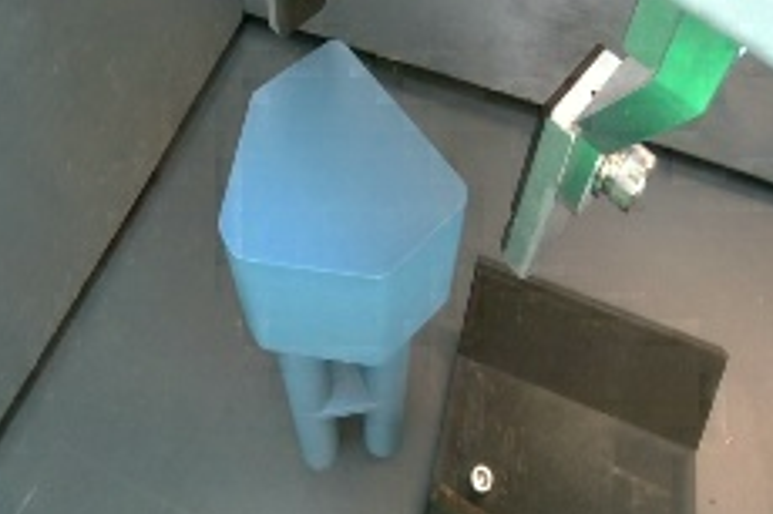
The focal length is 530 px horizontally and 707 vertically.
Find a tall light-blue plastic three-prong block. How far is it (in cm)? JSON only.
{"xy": [341, 223], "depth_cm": 13.9}
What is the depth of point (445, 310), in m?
0.29
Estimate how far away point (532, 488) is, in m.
0.25
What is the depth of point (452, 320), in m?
0.29
